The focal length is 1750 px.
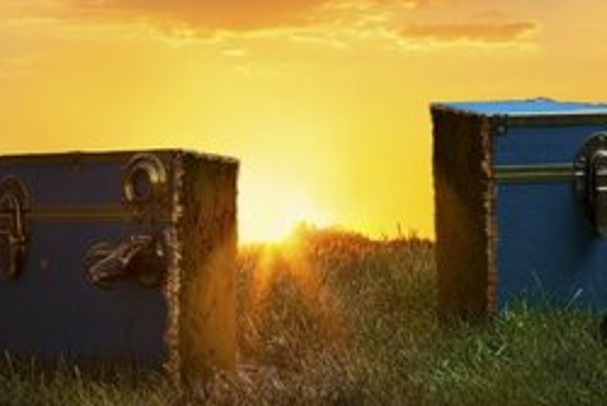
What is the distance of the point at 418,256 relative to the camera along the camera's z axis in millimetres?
10928

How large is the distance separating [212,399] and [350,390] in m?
0.50

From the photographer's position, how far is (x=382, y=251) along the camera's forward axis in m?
11.2

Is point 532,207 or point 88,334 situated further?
point 532,207

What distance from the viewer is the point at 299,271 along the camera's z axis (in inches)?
387

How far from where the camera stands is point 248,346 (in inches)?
308

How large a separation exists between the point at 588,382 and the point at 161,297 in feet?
5.51

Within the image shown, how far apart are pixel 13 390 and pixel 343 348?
4.73 feet

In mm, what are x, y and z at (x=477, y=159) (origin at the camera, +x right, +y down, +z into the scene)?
(849, -213, 8561)

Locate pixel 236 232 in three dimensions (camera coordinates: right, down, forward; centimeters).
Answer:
(-29, 12, 753)

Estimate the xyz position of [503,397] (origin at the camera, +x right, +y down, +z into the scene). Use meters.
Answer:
(0.69, 0.67, 6.08)

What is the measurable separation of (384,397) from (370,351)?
4.52ft

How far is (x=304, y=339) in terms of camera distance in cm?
785

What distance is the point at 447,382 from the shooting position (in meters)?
6.52

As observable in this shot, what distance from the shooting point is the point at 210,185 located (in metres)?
7.18

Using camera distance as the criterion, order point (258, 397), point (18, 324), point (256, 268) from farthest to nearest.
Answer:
point (256, 268) → point (18, 324) → point (258, 397)

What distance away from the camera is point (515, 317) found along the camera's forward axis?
8252mm

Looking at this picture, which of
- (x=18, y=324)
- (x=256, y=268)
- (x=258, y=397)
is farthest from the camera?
(x=256, y=268)

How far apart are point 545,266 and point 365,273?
167cm

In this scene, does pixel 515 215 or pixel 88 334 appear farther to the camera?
pixel 515 215

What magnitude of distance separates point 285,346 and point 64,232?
44.6 inches

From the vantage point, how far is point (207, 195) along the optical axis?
23.5 ft

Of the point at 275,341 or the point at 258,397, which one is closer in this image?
the point at 258,397
